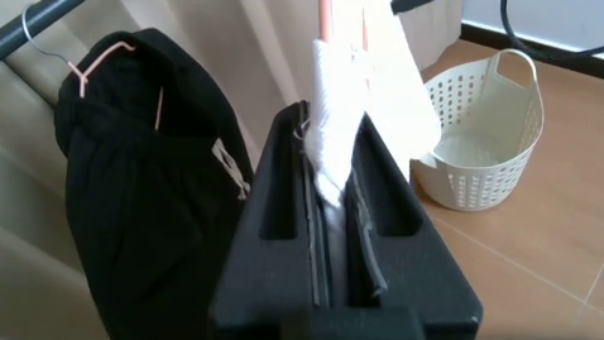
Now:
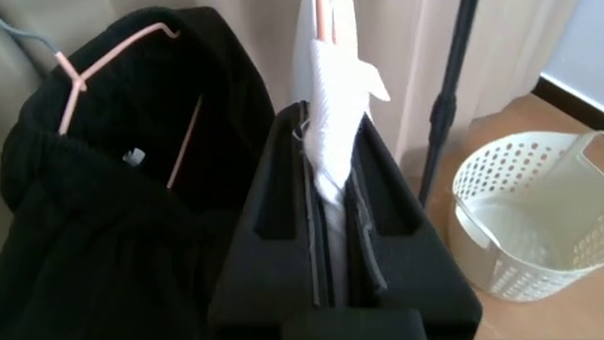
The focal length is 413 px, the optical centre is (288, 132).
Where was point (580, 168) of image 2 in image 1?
[500, 85]
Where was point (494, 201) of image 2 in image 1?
[447, 136]
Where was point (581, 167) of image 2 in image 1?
[500, 84]
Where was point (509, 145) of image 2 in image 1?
[440, 84]
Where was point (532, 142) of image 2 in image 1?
[457, 75]
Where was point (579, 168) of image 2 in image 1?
[499, 86]
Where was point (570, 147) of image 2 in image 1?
[486, 70]
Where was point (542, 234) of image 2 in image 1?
[492, 150]
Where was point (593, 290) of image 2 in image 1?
[542, 182]
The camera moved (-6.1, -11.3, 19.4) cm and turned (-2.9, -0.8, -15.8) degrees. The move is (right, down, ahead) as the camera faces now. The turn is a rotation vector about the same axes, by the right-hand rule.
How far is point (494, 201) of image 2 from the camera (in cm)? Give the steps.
Same point in image 1: (447, 136)
Lens distortion: small
Corrected for the turn = (447, 136) rotated by (2.9, 0.8, 15.8) degrees = (449, 159)
Shift in x = 449 - 494 = -45 px
Pixels from centre = 449 - 288 = 161 px
Depth = (focal length * move right - pixels from centre * move ahead) / shift = (413 * (-6.1) - 161 * 19.4) / (-45) = (-2519.3 - 3123.4) / (-45) = -5642.7 / (-45) = 125.4 cm
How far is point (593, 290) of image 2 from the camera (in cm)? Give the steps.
Same point in image 1: (542, 182)
Lens distortion: small
Corrected for the turn = (542, 182) rotated by (2.9, 0.8, 15.8) degrees = (527, 229)
Shift in x = 527 - 593 = -66 px
Pixels from centre = 527 - 288 = 239 px
Depth = (focal length * move right - pixels from centre * move ahead) / shift = (413 * (-6.1) - 239 * 19.4) / (-66) = (-2519.3 - 4636.6) / (-66) = -7155.9 / (-66) = 108.4 cm
